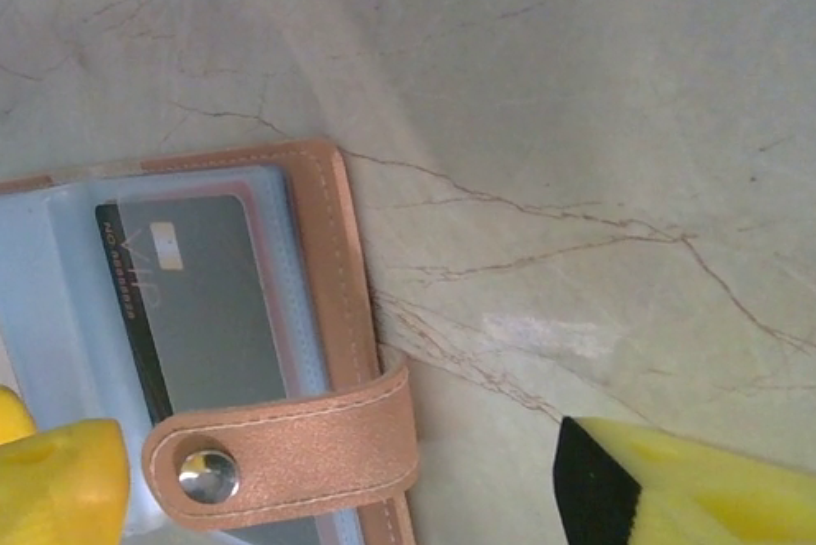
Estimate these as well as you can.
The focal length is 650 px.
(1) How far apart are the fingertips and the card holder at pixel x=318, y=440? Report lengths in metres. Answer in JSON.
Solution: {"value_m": 0.012}
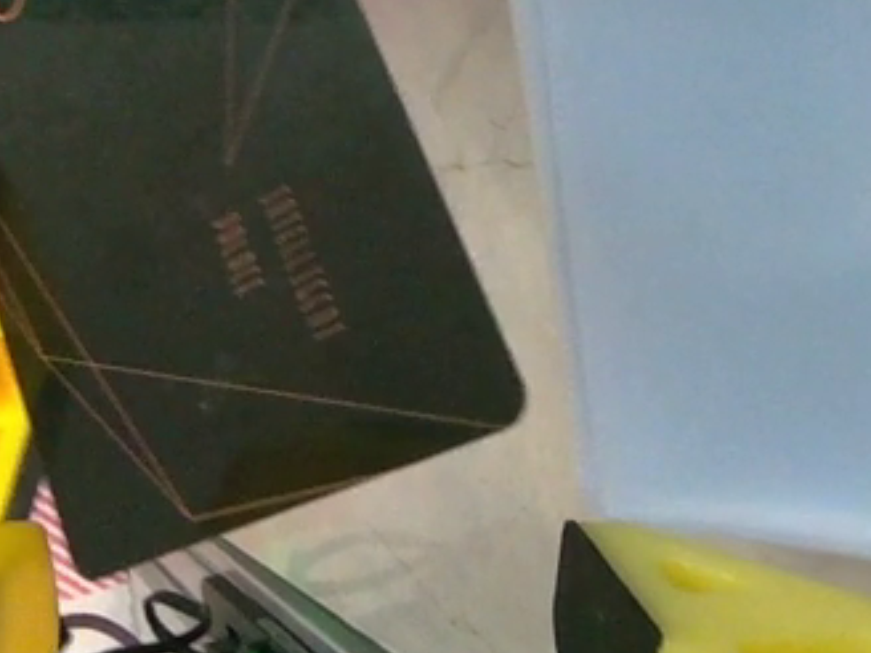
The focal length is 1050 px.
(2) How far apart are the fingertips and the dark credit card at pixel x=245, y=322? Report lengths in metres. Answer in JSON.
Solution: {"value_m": 0.023}
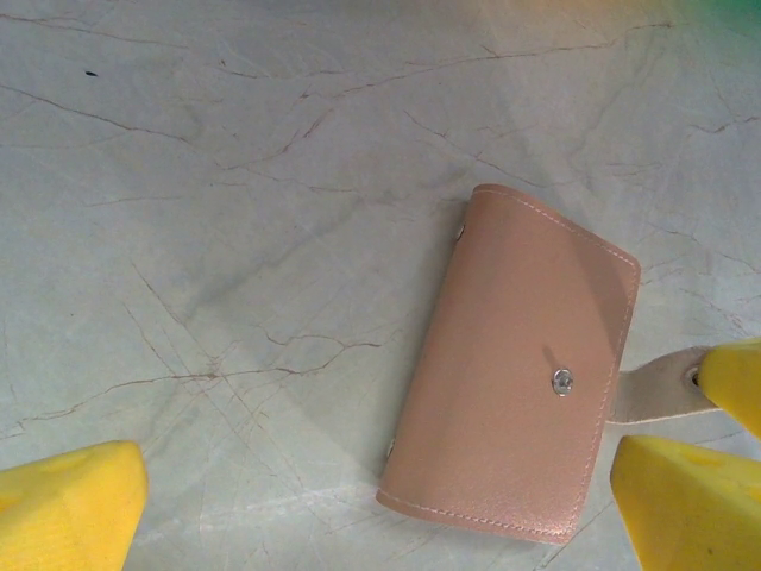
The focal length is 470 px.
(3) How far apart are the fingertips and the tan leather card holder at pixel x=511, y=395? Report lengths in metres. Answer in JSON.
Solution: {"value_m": 0.068}
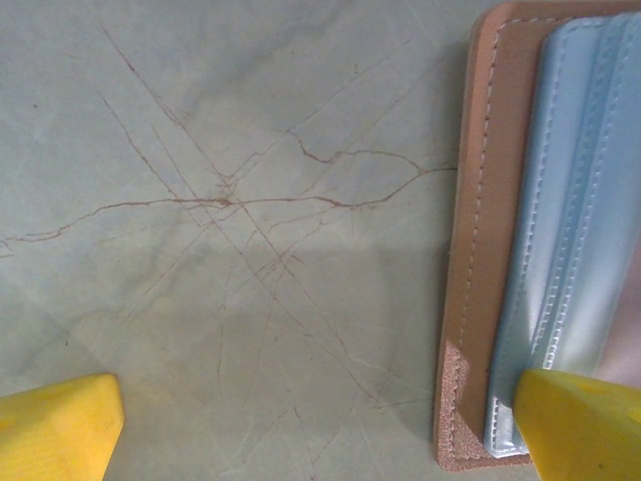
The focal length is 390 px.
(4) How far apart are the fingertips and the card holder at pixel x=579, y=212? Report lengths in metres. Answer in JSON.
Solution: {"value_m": 0.066}
